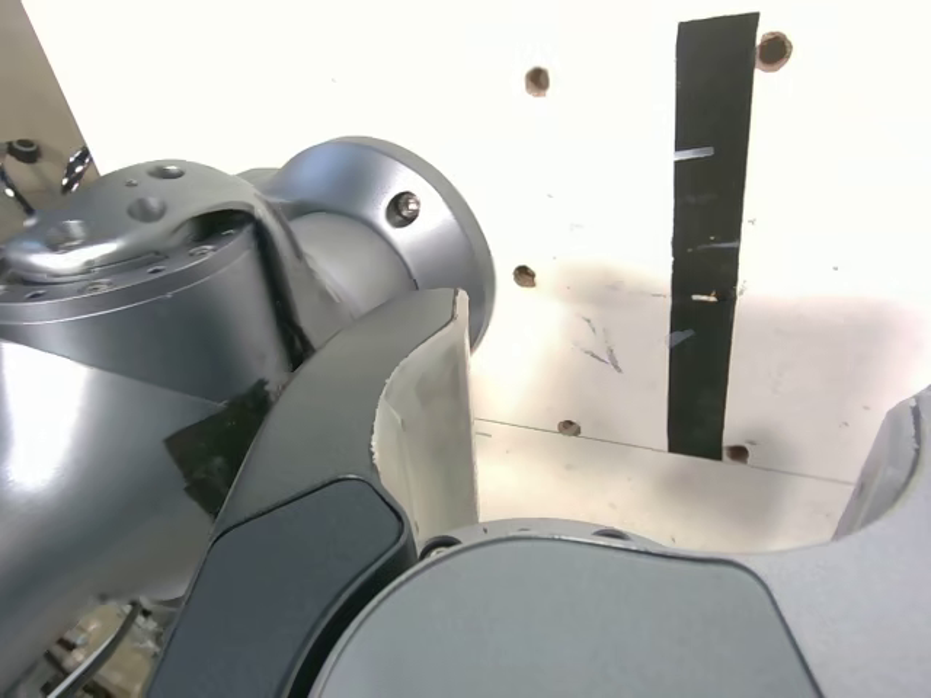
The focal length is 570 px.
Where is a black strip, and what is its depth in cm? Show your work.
Location: (713, 233)
Endpoints: (673, 232), (741, 237)
Apparent size = √((741 − 673)² + (237 − 232)²) = 68 px
Actual size ≈ 2.0 cm
Depth = focal length × actual size ÷ apparent size = 570 × 2.0 ÷ 68 = 16.8 cm
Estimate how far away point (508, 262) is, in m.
0.21
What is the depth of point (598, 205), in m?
0.19
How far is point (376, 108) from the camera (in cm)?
20.5
